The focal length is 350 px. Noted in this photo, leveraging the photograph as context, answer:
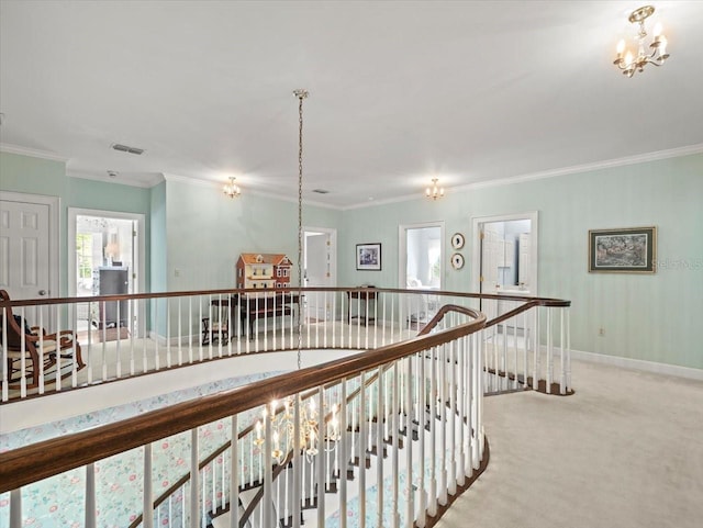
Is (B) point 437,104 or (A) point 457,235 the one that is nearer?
(B) point 437,104

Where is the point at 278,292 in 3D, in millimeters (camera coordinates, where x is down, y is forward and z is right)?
(458, 5578, -1171)

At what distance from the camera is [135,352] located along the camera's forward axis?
4898 millimetres

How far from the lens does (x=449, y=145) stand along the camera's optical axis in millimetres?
4121

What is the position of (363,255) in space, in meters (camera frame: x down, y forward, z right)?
(-0.20, 7.85, 0.26)

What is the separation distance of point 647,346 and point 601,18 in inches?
162

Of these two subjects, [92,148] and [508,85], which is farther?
[92,148]

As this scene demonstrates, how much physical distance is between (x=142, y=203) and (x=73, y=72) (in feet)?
12.9

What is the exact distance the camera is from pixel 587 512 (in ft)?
6.05

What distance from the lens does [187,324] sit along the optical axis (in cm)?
570

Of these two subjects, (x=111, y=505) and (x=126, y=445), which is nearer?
(x=126, y=445)

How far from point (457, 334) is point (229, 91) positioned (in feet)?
8.44

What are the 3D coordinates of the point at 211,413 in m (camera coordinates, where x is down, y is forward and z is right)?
(0.41, 0.96, -0.38)

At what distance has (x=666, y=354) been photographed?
4.25 metres

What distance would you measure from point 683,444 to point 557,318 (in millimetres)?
2718

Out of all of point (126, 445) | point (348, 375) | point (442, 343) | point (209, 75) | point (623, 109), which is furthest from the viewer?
point (623, 109)

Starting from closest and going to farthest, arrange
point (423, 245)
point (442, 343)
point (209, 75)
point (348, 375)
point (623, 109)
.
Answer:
point (348, 375) < point (442, 343) < point (209, 75) < point (623, 109) < point (423, 245)

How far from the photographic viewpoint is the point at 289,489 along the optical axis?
13.8ft

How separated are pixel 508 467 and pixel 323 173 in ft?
14.6

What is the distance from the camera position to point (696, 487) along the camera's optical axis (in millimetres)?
2021

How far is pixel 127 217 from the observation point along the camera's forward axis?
603 centimetres

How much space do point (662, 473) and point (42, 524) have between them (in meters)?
5.27

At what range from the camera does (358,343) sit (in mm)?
5367
